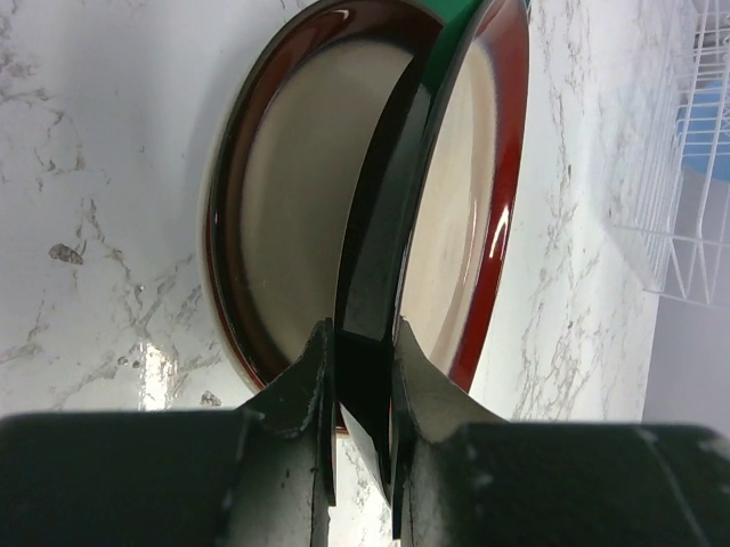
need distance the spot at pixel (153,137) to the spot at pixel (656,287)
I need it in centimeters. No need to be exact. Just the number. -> 76
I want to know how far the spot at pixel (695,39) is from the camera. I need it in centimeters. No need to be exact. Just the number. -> 70
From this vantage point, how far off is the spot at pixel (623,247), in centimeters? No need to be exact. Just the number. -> 57
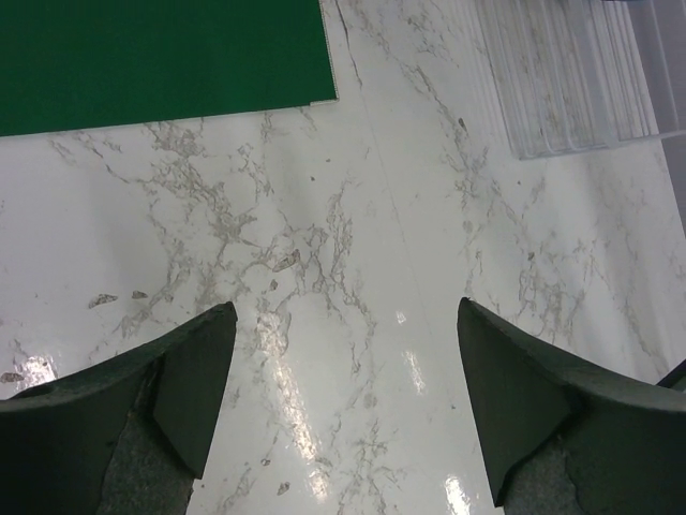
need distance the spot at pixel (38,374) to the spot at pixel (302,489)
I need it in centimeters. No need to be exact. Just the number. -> 19
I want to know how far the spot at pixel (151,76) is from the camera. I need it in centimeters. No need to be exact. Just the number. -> 28
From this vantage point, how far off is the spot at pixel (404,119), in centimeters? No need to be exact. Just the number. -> 39
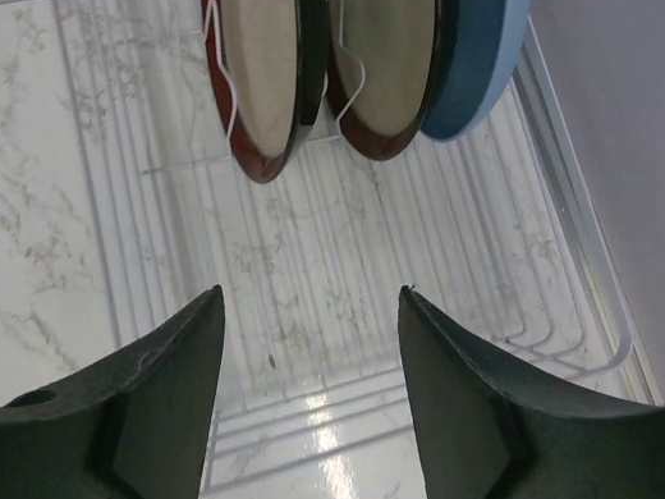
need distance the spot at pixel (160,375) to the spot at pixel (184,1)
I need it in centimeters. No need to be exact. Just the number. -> 42
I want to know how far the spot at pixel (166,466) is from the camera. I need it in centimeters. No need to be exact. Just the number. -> 9
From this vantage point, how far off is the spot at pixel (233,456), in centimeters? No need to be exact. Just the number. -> 38
